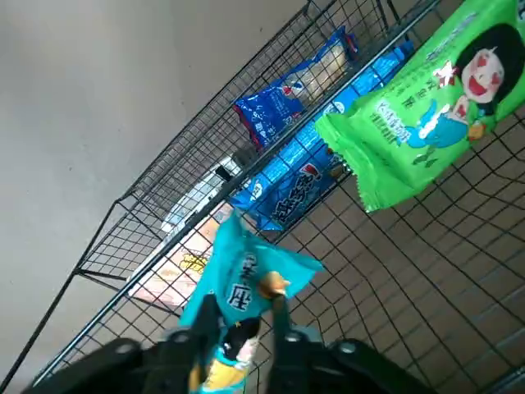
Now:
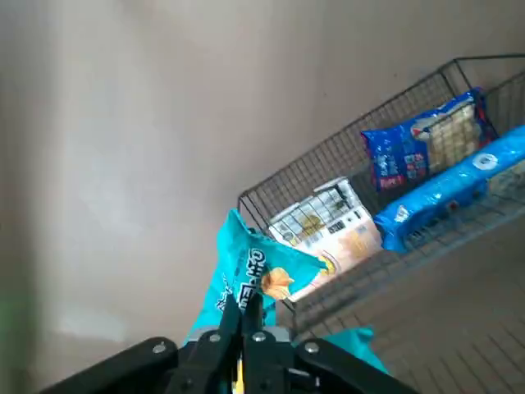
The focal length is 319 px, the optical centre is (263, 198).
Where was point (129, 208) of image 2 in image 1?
[13, 237]
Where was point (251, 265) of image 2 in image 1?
moved
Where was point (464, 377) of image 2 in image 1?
[403, 330]
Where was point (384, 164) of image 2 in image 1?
[263, 133]
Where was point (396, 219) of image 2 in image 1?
[252, 198]
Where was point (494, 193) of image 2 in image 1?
hidden
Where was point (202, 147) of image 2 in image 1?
[71, 153]
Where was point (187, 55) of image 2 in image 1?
[20, 50]
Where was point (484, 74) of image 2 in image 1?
[353, 9]
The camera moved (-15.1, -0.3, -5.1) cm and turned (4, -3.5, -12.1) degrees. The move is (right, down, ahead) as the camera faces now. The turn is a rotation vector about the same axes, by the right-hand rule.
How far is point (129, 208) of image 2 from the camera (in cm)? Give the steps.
Match in image 1: (13, 237)
Lens distortion: small
With the camera's turn undone = (13, 237) rotated by (-4, 3.5, 12.1) degrees = (37, 208)
Shift in x = 37 - 129 = -92 px
Pixels from centre = 37 - 263 = -226 px
Depth = (focal length * move right - pixels from centre * move ahead) / shift = (319 * (-15.1) - (-226) * (-5.1)) / (-92) = (-4816.9 - 1152.6) / (-92) = -5969.5 / (-92) = 64.9 cm
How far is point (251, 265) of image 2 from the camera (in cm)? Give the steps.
Match in image 1: it moved, so can't triangulate
Depth ≈ 14.8 cm
